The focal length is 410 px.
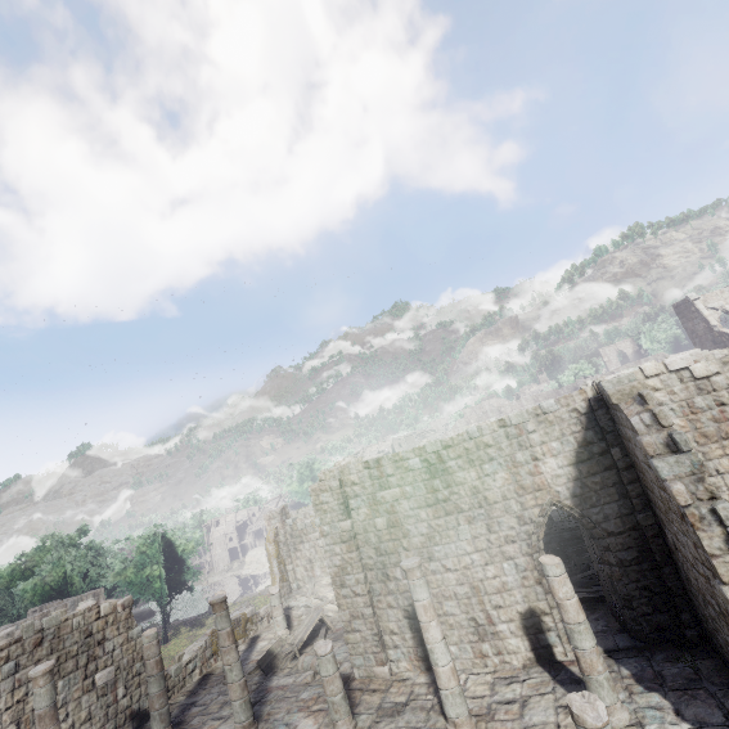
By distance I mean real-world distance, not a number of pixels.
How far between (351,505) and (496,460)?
215 inches

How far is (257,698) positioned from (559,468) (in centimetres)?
1345

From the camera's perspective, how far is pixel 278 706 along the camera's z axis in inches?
559

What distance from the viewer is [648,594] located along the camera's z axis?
11883mm

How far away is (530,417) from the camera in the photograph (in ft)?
44.3

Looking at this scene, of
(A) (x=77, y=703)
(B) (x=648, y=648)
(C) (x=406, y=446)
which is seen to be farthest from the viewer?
(C) (x=406, y=446)

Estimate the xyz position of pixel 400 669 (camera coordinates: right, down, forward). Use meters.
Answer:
(1.17, 10.24, 14.29)

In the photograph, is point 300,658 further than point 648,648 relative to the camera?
Yes

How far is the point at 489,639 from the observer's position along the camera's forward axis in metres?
13.3

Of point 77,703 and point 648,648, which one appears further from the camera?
point 77,703

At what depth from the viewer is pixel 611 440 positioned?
12.3m

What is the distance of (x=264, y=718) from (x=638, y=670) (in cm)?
1118

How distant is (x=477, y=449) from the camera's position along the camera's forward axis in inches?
551

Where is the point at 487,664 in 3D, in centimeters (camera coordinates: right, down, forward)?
(376, 925, 1323)

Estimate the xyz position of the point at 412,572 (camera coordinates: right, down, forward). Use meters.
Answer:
(1.25, 5.62, 11.37)

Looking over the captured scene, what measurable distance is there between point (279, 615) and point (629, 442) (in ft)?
59.7

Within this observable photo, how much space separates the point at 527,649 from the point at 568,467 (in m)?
5.57

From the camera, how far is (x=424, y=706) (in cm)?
1210

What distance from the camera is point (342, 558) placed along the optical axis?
49.0 feet

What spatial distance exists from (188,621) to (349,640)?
3287 cm

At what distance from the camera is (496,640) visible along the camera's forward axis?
43.3 feet

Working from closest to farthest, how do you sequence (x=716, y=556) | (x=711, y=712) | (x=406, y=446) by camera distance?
(x=716, y=556)
(x=711, y=712)
(x=406, y=446)

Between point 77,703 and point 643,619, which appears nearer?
point 643,619
